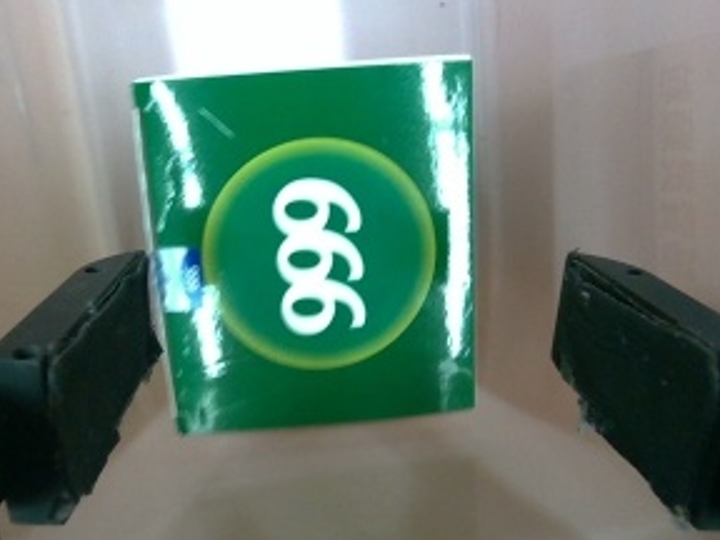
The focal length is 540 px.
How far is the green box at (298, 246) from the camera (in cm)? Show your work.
Real size ≈ 5.1 cm
Edges: (156, 257), (470, 233)
Size in the image = √((470 - 156)² + (257 - 233)²) = 315 px
Depth = focal length · real size / size in the image = 540 · 5.1 / 315 = 8.7 cm
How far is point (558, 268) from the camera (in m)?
0.210
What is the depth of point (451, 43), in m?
0.192
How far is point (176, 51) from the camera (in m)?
0.188
